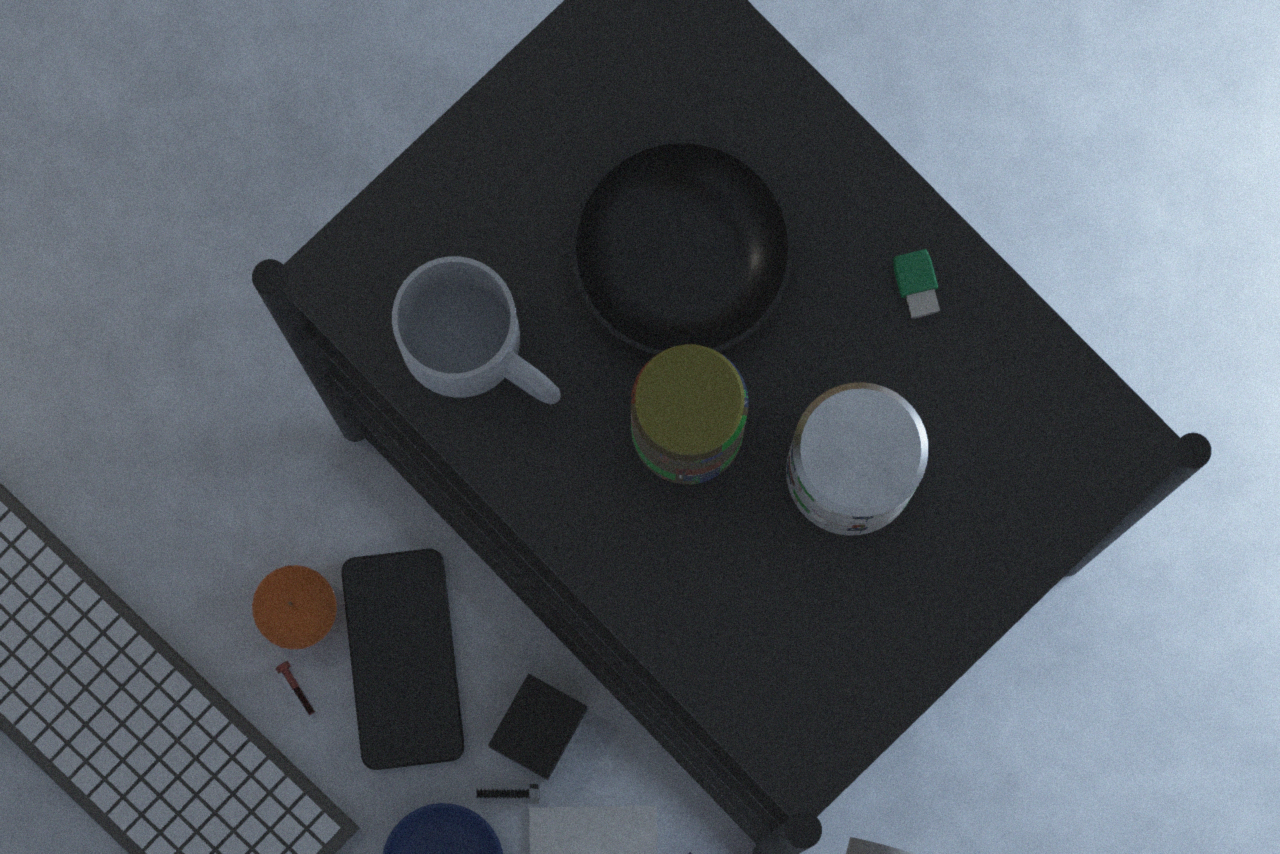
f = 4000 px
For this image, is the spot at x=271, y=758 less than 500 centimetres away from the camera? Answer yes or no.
Yes
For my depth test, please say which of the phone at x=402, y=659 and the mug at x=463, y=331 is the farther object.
The phone
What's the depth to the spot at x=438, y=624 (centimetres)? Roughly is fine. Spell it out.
Two hundred ninety-six centimetres
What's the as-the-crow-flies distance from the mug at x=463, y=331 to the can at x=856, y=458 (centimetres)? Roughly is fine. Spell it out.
Twenty-six centimetres
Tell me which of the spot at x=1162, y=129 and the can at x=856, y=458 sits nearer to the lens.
The can at x=856, y=458
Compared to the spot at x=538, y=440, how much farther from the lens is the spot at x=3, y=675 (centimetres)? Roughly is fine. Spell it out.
Sixty-five centimetres
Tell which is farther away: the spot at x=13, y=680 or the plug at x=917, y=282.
The spot at x=13, y=680
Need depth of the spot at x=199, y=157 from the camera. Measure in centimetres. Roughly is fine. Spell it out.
Three hundred one centimetres
